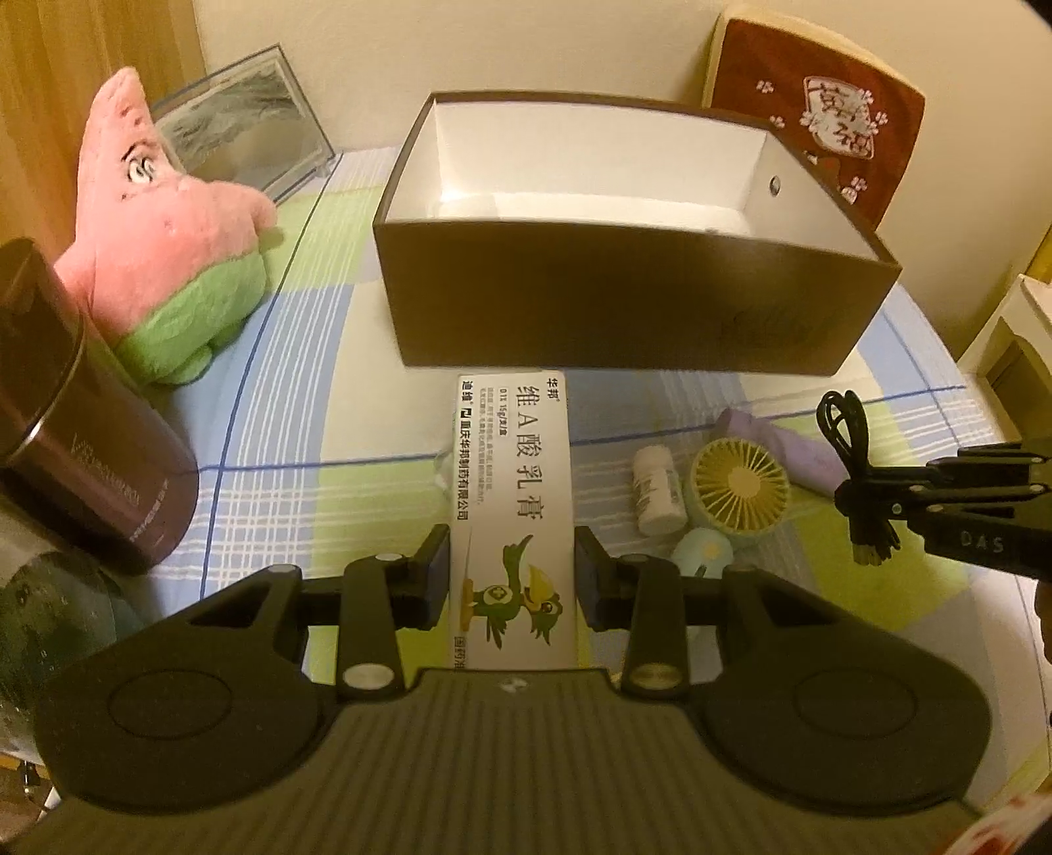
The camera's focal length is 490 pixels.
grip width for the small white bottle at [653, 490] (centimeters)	2.8
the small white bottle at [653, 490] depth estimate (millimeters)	262
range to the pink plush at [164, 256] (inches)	9.7
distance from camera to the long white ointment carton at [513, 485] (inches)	5.8
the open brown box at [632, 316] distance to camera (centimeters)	29.4
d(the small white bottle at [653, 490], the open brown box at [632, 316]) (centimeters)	10.7
